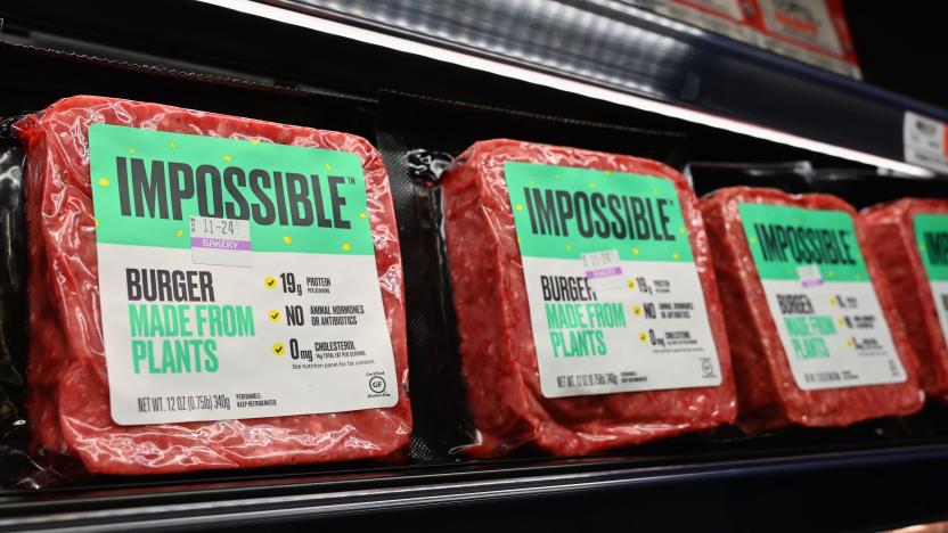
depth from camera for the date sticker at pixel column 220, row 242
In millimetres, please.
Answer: 429 millimetres from the camera.
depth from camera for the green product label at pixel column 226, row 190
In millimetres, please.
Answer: 439 millimetres from the camera.
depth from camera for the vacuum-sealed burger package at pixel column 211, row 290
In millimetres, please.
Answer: 420 millimetres from the camera.
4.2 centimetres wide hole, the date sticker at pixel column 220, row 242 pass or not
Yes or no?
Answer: Yes.
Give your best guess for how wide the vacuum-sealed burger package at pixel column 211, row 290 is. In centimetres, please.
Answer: 13.6 centimetres or so.
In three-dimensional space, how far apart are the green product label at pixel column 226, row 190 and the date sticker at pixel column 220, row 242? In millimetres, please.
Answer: I get 21 millimetres.
